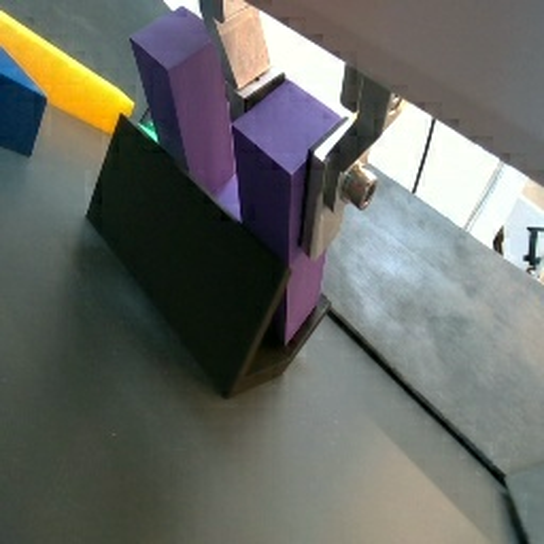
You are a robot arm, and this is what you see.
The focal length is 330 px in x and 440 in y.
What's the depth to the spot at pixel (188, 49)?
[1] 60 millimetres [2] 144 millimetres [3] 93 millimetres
[2] 144 millimetres
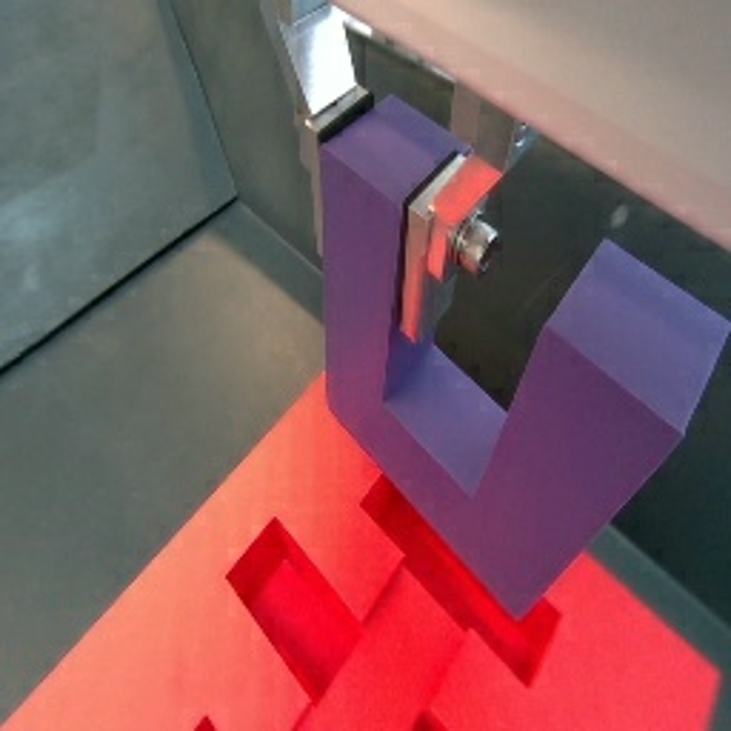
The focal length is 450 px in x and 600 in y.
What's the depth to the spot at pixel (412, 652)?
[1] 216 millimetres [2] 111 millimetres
[1] 216 millimetres
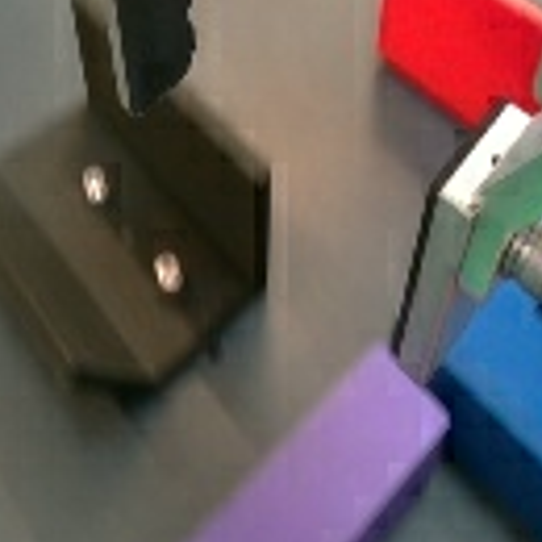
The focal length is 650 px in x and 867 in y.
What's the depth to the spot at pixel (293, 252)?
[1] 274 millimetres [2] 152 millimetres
[1] 274 millimetres
